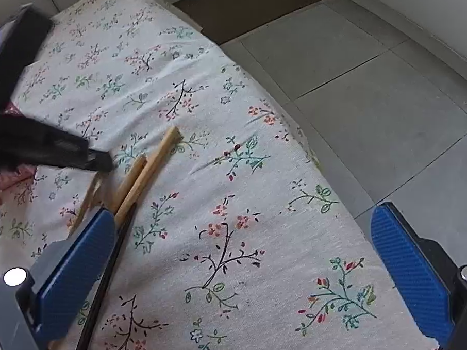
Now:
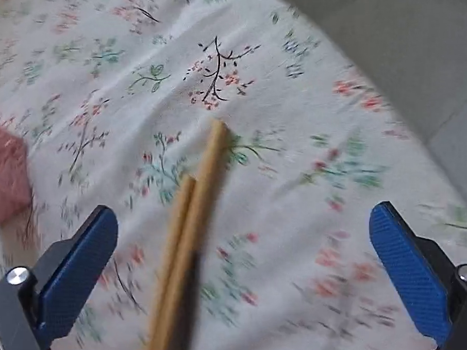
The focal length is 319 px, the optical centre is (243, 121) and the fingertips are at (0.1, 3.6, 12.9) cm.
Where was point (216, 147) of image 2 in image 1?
[167, 142]
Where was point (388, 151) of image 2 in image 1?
[272, 147]
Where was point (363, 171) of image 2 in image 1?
[252, 158]
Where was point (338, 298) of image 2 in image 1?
[222, 238]
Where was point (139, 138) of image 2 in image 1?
[121, 136]
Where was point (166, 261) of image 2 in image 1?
[114, 207]
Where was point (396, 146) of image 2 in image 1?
[279, 145]
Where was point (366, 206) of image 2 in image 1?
[250, 179]
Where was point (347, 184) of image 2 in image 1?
[240, 165]
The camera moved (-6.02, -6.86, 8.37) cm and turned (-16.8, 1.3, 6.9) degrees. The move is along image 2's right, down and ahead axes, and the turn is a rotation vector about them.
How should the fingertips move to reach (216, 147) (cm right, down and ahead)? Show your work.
In image 1: (167, 142)
Lens distortion: small
With the camera's turn undone = (167, 142) rotated by (16.8, -1.3, -6.9) degrees = (155, 57)
Disparity in y = 57 − 147 = -90 px
Pixels from centre = 57 − 121 = -64 px
Depth = (focal length × move down − pixels from centre × move ahead) ÷ disparity = (319 × (-6.86) − (-64) × 8.37) ÷ (-90) = (-2188.34 − (-535.68)) ÷ (-90) = -1652.66 ÷ (-90) = 18.4 cm
Right of the camera = (x − centre x) × depth ÷ focal length = (216 − 243) × 18.4 ÷ 319 = -1.6 cm
Down from the camera = (y − centre y) × depth ÷ focal length = (147 − 121) × 18.4 ÷ 319 = 1.5 cm
Offset = (right, down, depth) − fingertips = (-1.6, 1.5, 18.4) − (0.1, 3.6, 12.9) = (-1.7, -2.1, 5.5) cm
Between the fingers? no
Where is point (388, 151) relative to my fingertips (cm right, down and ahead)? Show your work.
In image 1: (272, 147)
Lens distortion: too large to triangulate
Depth by eye ≈ 15.3 cm
Right of the camera ≈ 7.5 cm
Down from the camera ≈ 1.6 cm
Offset = (right, down, depth) − fingertips = (7.5, 1.6, 15.3) − (0.1, 3.6, 12.9) = (7.4, -2.0, 2.4) cm
Between the fingers? no
